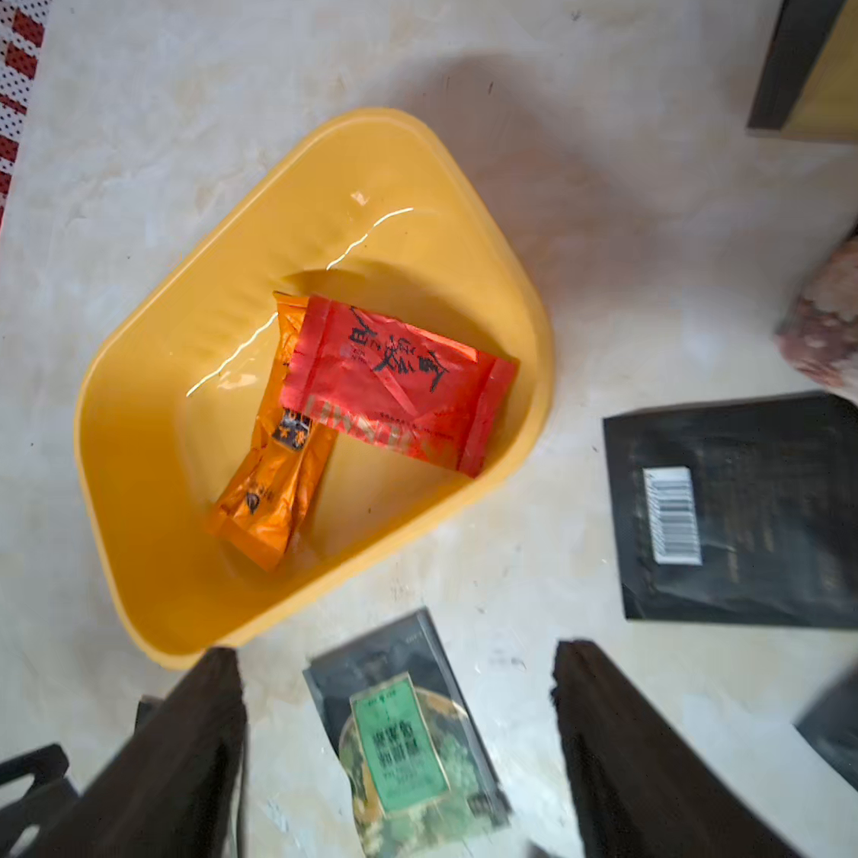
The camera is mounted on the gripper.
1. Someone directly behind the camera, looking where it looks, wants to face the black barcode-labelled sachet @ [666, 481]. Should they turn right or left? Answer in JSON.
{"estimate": "right"}
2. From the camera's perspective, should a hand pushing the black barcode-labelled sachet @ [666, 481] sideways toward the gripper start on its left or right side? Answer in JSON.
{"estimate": "right"}
